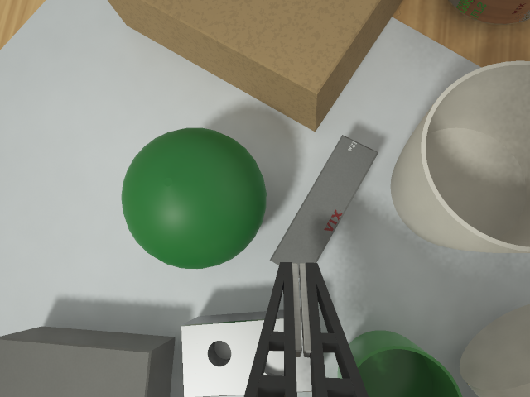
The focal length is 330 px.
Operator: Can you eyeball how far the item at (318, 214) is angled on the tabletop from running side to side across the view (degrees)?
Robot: 59°.
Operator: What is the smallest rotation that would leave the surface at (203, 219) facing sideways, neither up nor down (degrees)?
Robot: 54°.
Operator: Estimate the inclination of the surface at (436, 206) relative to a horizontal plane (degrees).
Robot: 90°.
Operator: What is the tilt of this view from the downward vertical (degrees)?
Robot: 13°.
